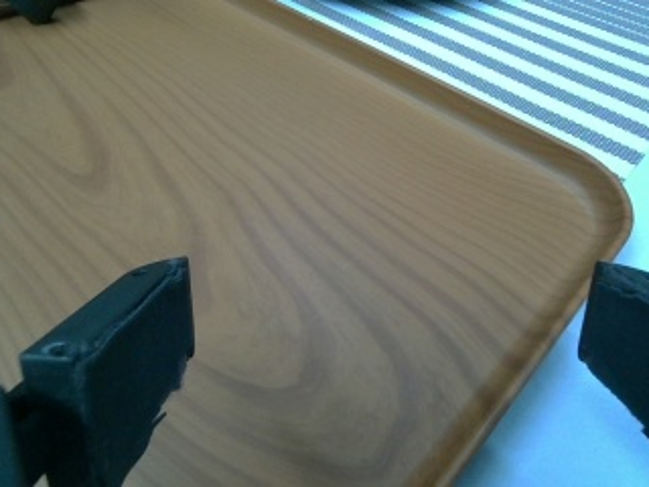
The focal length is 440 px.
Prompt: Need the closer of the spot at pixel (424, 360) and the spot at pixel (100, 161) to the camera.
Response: the spot at pixel (424, 360)

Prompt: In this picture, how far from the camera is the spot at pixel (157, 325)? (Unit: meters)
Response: 0.075 meters

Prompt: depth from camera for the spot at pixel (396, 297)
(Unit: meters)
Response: 0.147 meters

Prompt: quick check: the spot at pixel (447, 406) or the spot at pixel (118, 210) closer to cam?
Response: the spot at pixel (447, 406)

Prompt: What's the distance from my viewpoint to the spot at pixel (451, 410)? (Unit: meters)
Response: 0.124 meters

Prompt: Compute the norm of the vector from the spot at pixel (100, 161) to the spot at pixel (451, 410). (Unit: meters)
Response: 0.170 meters

